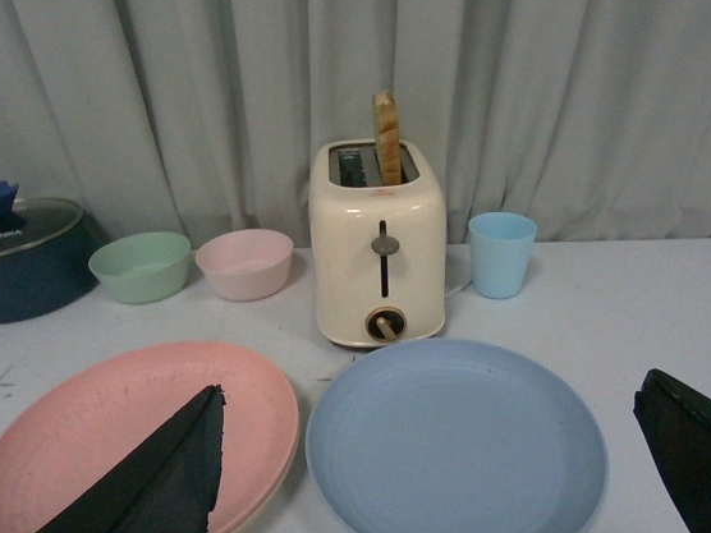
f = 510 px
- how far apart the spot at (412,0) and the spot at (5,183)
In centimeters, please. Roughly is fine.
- About 52 centimeters.
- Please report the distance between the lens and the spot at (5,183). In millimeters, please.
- About 624 millimeters.
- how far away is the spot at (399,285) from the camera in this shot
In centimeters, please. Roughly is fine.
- About 48 centimeters.
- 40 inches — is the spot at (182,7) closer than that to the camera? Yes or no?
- Yes.
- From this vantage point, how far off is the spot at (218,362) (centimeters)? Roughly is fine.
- About 48 centimeters.
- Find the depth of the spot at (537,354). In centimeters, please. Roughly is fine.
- About 51 centimeters.
